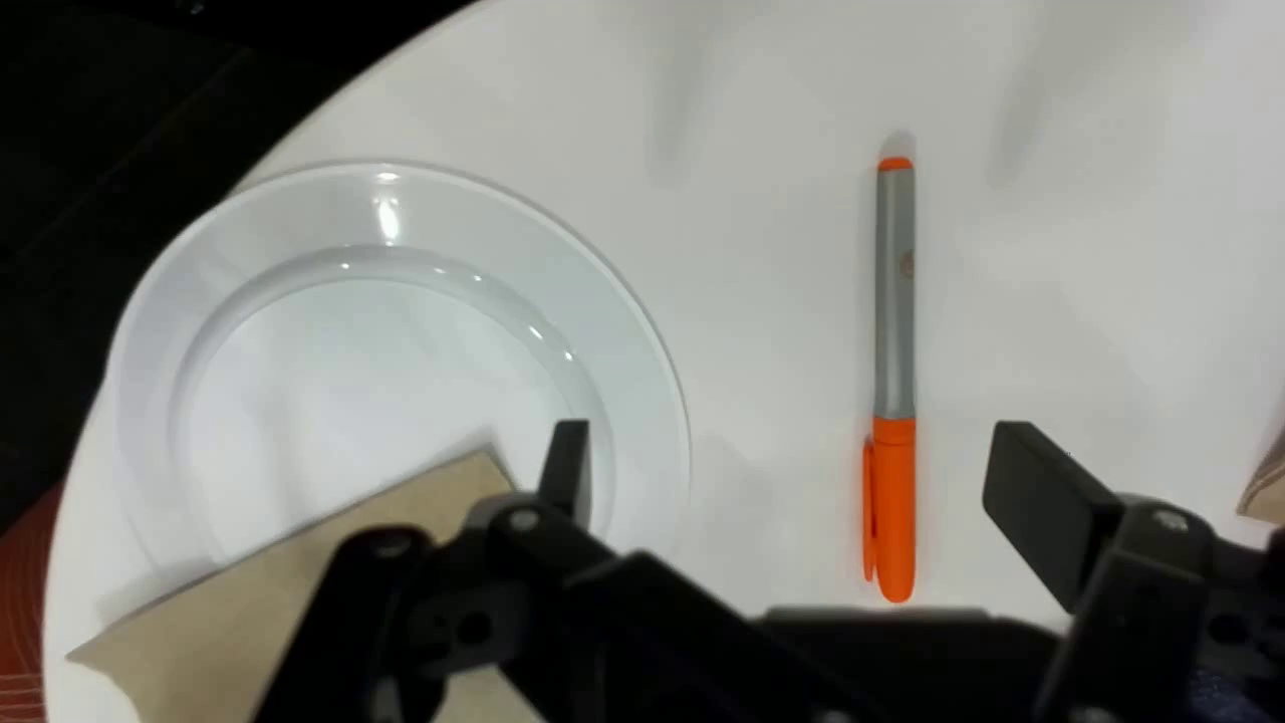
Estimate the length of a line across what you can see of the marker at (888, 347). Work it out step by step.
Actual size ~ 12.7 cm
Opposite edges: (888, 158), (888, 599)
Size in pixels = 599 - 158 = 441 px
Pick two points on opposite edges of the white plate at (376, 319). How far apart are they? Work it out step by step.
Actual size ~ 16.7 cm
Opposite edges: (109, 370), (665, 351)
Size in pixels = sqrt((665 - 109)**2 + (370 - 351)**2) = 556 px
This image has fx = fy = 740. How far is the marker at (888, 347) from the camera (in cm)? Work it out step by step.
Depth = focal length * actual size / size in pixels = 740 * 12.7 / 441 = 21.3 cm
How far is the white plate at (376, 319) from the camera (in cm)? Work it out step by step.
Depth = focal length * actual size / size in pixels = 740 * 16.7 / 556 = 22.2 cm
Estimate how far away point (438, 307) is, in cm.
21.2
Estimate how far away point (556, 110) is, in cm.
19.7
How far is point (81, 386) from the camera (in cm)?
100.5
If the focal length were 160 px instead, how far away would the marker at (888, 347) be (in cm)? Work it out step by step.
Depth = focal length * actual size / size in pixels = 160 * 12.7 / 441 = 4.6 cm
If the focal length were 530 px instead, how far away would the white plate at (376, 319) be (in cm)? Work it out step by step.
Depth = focal length * actual size / size in pixels = 530 * 16.7 / 556 = 15.9 cm
